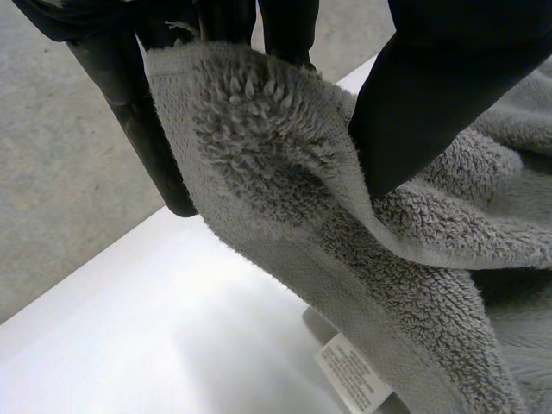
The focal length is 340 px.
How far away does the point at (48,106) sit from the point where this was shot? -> 54.7 cm
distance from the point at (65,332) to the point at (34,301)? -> 21.8 cm
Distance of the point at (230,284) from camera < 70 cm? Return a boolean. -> True
